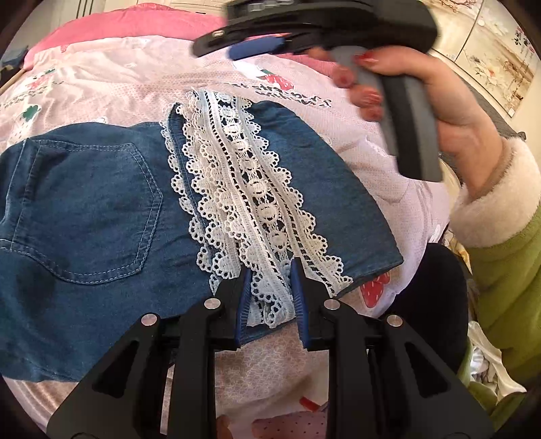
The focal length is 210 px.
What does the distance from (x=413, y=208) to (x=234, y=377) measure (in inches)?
13.13

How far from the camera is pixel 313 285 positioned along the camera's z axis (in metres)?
0.091

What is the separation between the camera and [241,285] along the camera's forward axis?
92mm

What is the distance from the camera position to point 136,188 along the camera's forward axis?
132mm

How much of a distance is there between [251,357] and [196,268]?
0.074 m

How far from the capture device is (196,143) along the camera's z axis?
158 mm

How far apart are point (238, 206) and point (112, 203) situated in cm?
9.5

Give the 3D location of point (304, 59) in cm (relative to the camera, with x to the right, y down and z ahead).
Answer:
(14.9, -66.9, 69.7)

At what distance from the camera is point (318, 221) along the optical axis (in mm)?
167

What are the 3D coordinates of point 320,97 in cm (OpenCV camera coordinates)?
(12.6, -29.4, 44.8)

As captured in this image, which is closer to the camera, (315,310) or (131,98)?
(315,310)

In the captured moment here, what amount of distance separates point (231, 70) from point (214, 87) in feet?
0.445

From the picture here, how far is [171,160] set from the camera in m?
0.150

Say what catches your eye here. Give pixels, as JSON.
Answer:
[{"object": "fluffy cream cuff", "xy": [497, 199]}, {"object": "denim pants", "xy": [85, 216]}]

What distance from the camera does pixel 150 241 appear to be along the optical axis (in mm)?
118

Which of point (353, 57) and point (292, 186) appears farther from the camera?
point (292, 186)

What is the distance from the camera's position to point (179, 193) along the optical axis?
0.141 meters

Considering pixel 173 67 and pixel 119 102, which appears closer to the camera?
pixel 119 102
